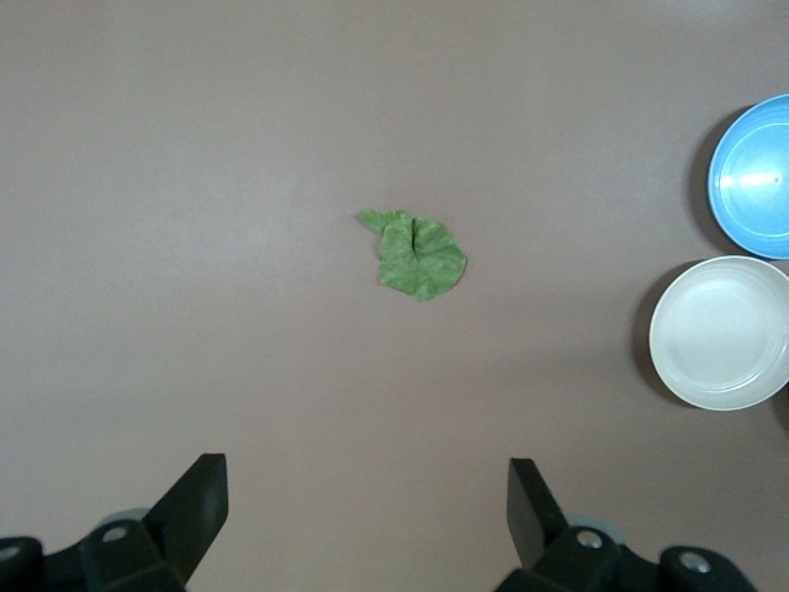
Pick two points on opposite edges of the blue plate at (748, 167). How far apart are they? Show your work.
Actual span: about 16.6 cm
Edges: (748, 111), (748, 249)
Apparent span = 249 - 111 = 138 px
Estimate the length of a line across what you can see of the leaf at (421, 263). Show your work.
Actual span: about 11.5 cm
Edges: (405, 212), (432, 298)
Apparent span = sqrt((432 - 405)^2 + (298 - 212)^2) = 90 px
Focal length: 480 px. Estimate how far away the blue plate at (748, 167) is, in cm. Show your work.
Distance = focal length * actual span / apparent span = 480 * 16.6 / 138 = 57.7 cm
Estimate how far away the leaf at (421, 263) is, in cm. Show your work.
Distance = focal length * actual span / apparent span = 480 * 11.5 / 90 = 61.3 cm
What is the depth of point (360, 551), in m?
0.667
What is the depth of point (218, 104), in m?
0.606
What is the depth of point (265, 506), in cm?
66.4
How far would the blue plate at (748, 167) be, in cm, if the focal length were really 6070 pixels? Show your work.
Distance = focal length * actual span / apparent span = 6070 * 16.6 / 138 = 730.2 cm
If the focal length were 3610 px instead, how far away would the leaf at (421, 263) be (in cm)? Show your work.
Distance = focal length * actual span / apparent span = 3610 * 11.5 / 90 = 461.3 cm
